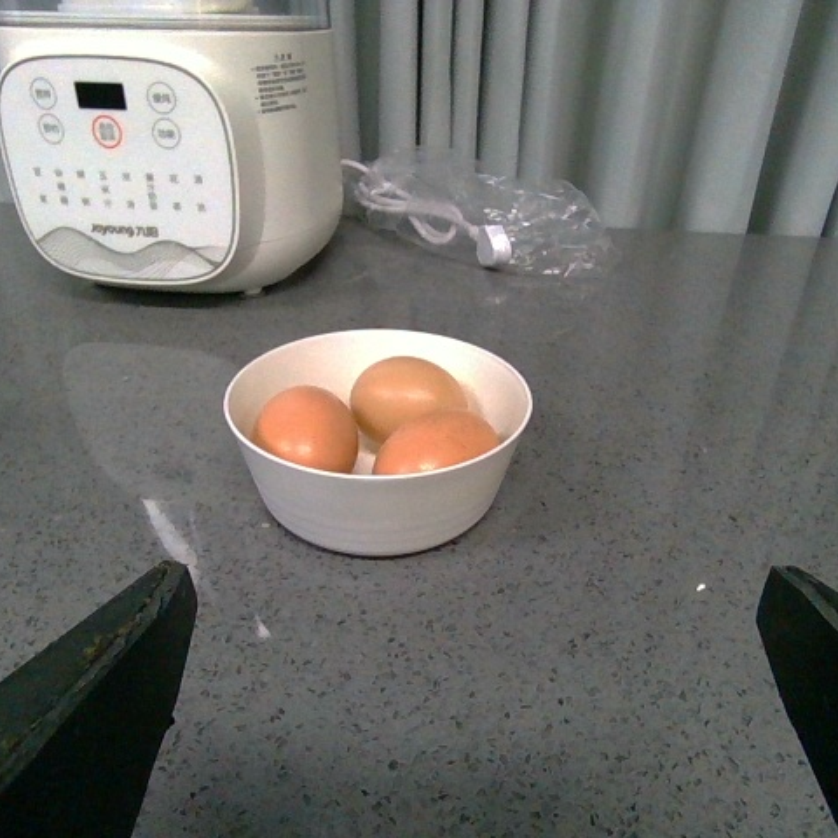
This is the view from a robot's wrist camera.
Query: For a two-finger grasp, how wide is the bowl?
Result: 9.7 centimetres
